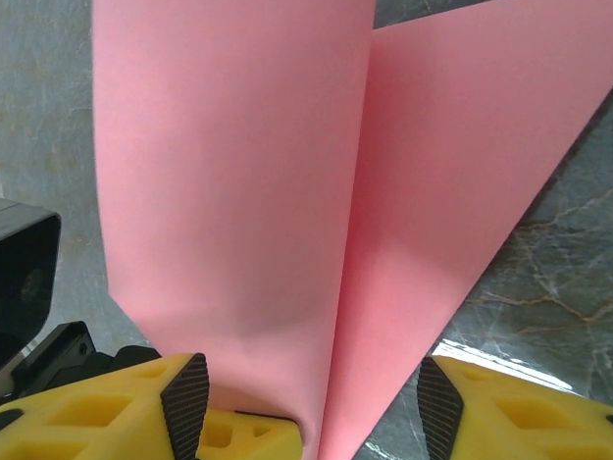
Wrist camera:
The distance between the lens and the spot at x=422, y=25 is 4.2 inches.
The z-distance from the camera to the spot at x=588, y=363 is 3.6 inches.
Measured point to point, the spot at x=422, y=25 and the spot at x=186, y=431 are 4.7 inches apart.
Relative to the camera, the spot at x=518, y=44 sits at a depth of 3.6 inches.
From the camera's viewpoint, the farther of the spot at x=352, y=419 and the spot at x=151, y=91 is the spot at x=352, y=419.
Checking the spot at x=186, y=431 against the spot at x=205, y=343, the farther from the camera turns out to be the spot at x=205, y=343.
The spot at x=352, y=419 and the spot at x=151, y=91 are 5.1 inches apart.
